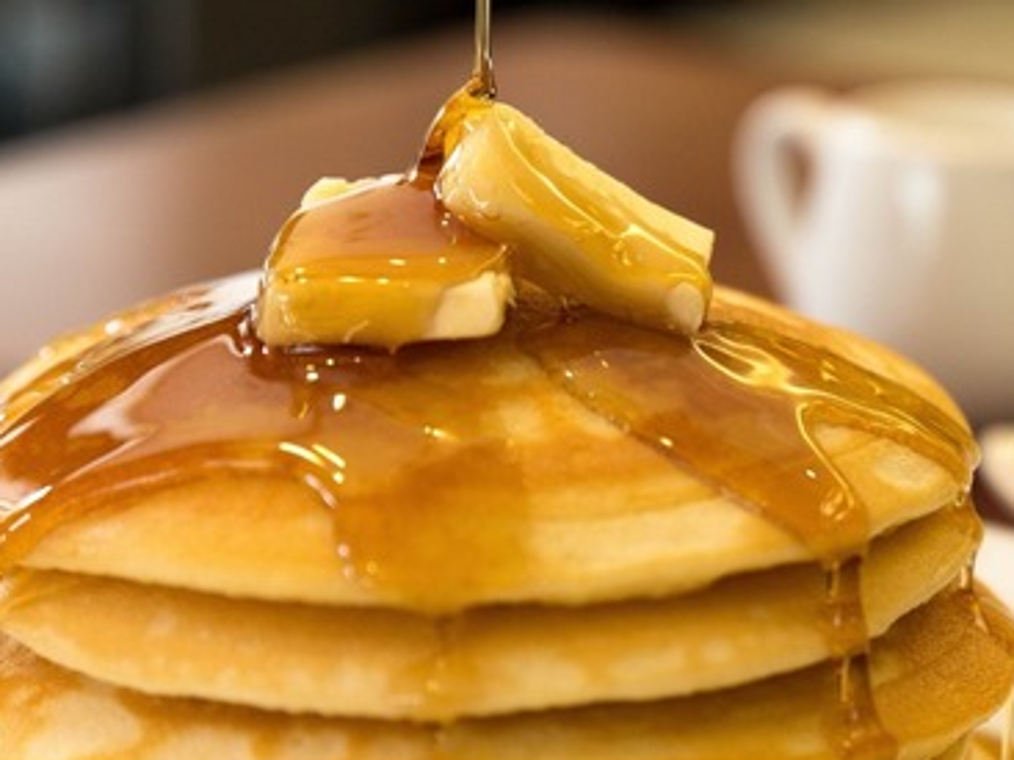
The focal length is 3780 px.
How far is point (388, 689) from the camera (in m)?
0.404
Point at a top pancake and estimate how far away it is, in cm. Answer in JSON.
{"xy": [451, 454], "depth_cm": 41.5}
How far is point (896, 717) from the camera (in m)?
0.434
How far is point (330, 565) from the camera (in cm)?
40.2
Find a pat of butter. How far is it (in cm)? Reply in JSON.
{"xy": [573, 222], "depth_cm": 44.0}
